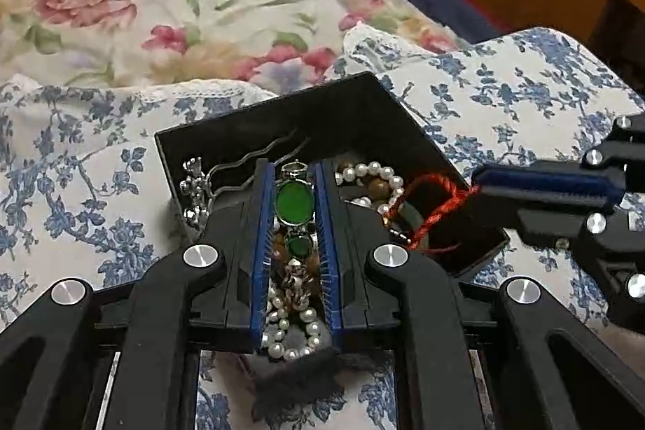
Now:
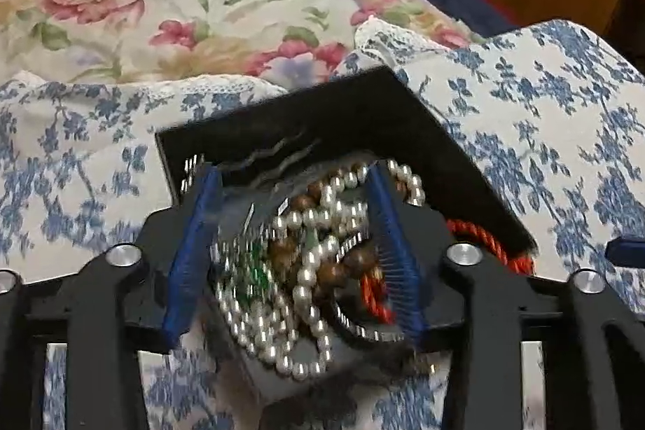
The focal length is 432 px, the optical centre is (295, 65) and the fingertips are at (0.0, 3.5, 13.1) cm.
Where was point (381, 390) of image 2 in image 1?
[366, 376]
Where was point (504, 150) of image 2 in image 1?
[483, 152]
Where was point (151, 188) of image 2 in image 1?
[150, 186]
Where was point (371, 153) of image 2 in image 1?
[356, 154]
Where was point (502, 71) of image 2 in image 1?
[483, 77]
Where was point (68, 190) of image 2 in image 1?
[70, 189]
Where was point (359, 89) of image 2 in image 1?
[345, 94]
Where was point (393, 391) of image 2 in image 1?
[378, 376]
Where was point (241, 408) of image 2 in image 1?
[236, 392]
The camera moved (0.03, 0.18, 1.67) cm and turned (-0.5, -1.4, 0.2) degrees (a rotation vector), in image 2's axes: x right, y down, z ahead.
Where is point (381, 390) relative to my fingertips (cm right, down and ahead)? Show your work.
In image 1: (366, 376)
Lens distortion: too large to triangulate
Estimated depth ≈ 15.1 cm
Right of the camera ≈ 3.9 cm
Down from the camera ≈ 14.6 cm
From the fingertips = (right, down, depth) - fingertips = (3.9, 14.6, 15.1) - (0.0, 3.5, 13.1) = (3.9, 11.1, 2.0) cm
Between the fingers? no
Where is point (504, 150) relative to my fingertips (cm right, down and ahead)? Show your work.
In image 1: (483, 152)
Lens distortion: too large to triangulate
Estimated depth ≈ 25.9 cm
Right of the camera ≈ 13.9 cm
Down from the camera ≈ 5.6 cm
From the fingertips = (right, down, depth) - fingertips = (13.9, 5.6, 25.9) - (0.0, 3.5, 13.1) = (13.9, 2.1, 12.8) cm
Between the fingers? no
